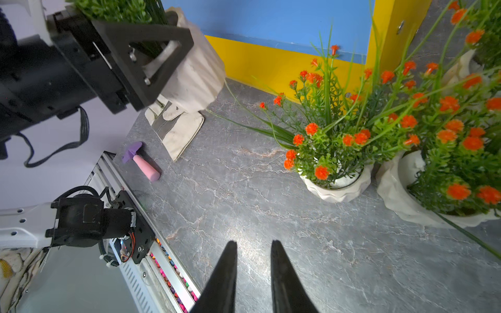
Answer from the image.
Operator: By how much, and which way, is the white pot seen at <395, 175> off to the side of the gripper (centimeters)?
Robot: Right 14.4 centimeters
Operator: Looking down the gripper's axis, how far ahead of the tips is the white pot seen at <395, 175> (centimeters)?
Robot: 8.8 centimeters
